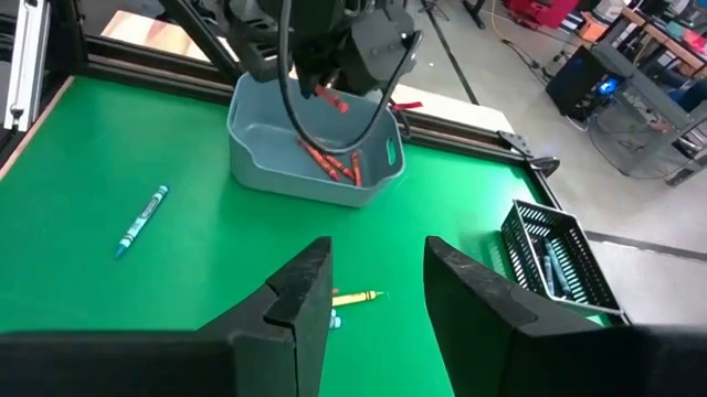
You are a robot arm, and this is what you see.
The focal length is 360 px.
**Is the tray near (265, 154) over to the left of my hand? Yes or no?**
Yes

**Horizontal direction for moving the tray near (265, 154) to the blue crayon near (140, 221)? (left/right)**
left

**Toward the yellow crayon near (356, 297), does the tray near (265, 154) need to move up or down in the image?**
down

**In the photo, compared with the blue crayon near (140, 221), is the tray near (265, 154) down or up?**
up

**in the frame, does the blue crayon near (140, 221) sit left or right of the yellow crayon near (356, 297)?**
left

